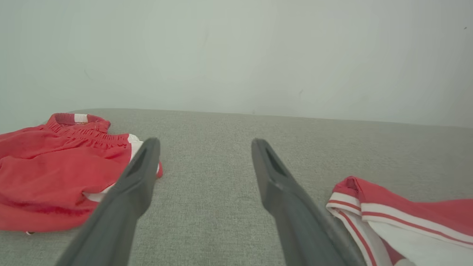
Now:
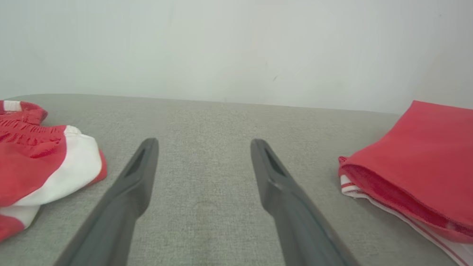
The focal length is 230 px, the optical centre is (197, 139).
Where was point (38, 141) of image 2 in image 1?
[109, 146]
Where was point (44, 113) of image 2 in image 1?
[109, 123]
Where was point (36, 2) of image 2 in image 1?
[90, 30]
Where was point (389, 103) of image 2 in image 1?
[418, 114]
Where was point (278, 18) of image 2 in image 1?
[304, 36]
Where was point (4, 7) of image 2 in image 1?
[64, 35]
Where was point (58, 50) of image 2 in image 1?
[106, 70]
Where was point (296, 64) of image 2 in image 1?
[322, 78]
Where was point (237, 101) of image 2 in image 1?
[265, 113]
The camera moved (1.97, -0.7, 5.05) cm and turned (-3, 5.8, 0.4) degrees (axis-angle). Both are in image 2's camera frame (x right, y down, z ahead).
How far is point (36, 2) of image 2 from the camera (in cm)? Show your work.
Same point in image 1: (90, 30)
Lens distortion: too large to triangulate
Estimated depth ≈ 48.3 cm
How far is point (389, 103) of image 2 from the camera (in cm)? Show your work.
Same point in image 1: (418, 114)
Lens distortion: too large to triangulate
Estimated depth ≈ 64.5 cm
